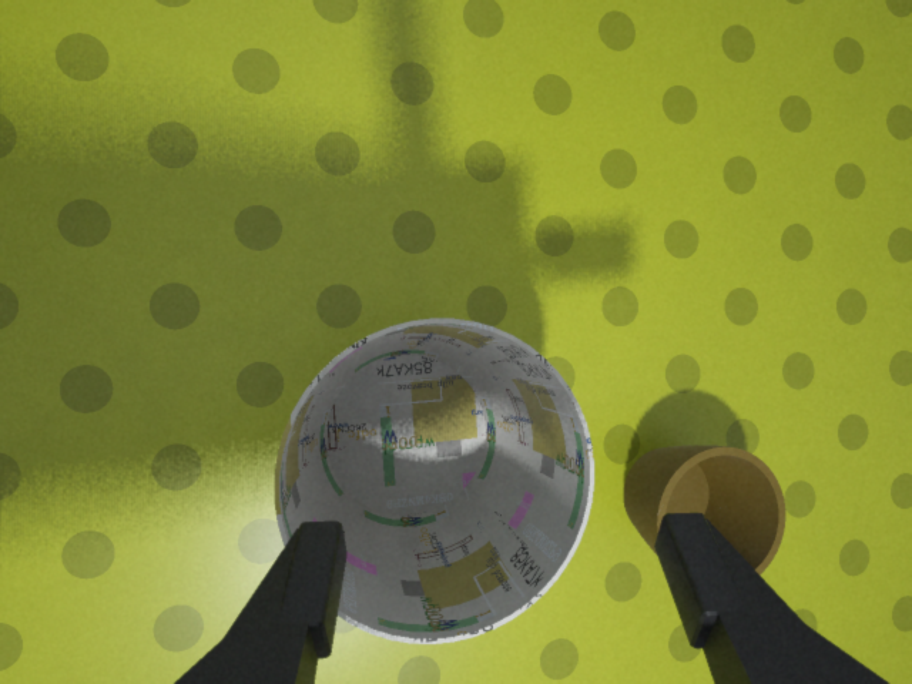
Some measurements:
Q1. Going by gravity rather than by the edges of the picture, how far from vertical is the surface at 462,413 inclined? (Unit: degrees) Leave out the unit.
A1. 90

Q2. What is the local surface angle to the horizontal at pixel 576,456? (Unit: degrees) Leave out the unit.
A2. 89

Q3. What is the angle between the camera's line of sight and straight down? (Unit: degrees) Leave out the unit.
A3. 12

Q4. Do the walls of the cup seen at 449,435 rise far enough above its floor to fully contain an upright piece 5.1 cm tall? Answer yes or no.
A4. yes

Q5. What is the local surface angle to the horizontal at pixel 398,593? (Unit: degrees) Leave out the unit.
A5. 87

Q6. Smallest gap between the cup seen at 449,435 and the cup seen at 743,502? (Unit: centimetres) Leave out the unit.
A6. 5.3

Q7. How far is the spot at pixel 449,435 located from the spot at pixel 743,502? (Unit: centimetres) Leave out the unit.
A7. 13.4

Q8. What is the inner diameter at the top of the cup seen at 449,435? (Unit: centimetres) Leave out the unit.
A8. 9.1

